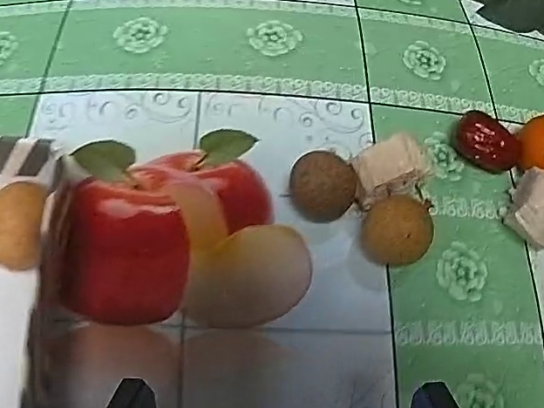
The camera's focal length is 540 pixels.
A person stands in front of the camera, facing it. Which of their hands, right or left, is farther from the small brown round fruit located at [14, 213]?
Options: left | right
left
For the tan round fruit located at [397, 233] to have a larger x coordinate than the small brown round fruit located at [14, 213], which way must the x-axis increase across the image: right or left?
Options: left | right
right
